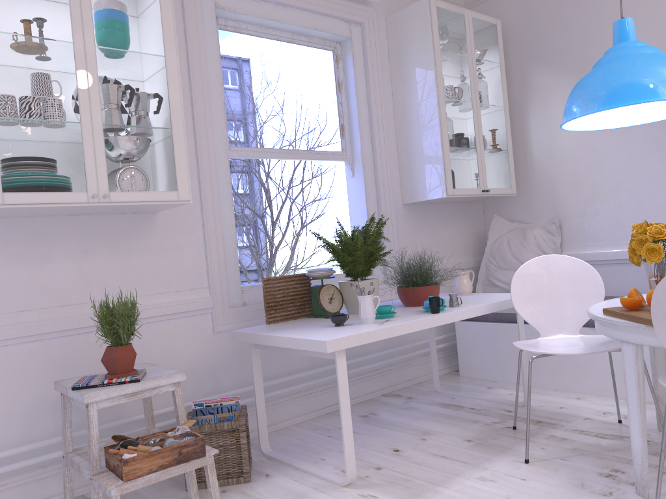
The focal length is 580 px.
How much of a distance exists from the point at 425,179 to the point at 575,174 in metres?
1.10

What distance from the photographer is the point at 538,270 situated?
2849 millimetres

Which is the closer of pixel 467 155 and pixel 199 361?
pixel 199 361

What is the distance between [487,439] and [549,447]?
11.5 inches

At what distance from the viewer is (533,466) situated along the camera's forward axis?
239 centimetres

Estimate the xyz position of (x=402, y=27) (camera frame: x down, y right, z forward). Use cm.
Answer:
(-151, 48, 393)

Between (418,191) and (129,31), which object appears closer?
(129,31)

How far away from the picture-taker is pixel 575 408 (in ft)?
10.1

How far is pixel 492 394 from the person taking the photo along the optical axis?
11.5 ft

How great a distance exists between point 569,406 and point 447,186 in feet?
4.95

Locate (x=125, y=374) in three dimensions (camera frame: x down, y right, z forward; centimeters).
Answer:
(48, -80, 223)

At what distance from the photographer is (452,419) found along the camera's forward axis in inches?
122

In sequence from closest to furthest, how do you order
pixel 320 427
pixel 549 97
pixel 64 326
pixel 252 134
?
pixel 64 326 < pixel 320 427 < pixel 252 134 < pixel 549 97

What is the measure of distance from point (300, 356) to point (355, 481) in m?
1.10

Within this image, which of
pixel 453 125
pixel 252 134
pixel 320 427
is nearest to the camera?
pixel 320 427

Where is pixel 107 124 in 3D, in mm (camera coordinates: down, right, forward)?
(-513, -924, 2365)

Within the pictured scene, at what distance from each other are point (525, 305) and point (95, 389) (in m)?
1.96

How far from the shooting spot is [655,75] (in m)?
2.18

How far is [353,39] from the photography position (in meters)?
3.88

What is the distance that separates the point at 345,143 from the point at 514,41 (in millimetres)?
1589

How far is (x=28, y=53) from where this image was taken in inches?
86.1

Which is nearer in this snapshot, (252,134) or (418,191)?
(252,134)

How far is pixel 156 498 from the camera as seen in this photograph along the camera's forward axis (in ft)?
7.93
